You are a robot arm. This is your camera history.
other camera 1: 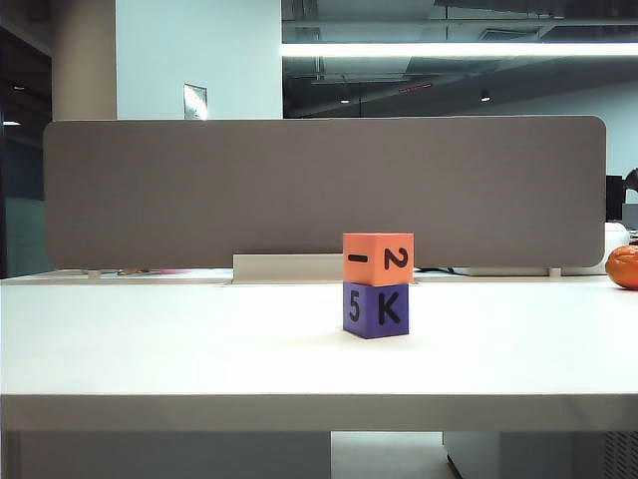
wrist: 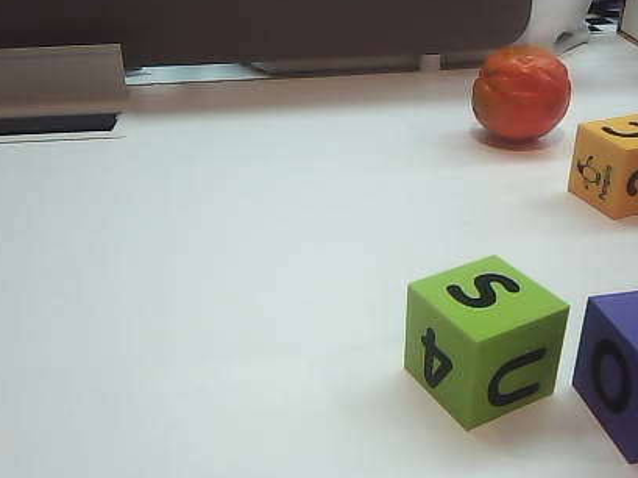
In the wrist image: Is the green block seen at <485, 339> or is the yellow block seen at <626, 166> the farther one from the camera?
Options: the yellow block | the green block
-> the yellow block
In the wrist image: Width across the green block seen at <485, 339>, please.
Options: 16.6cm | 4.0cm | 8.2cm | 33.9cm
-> 8.2cm
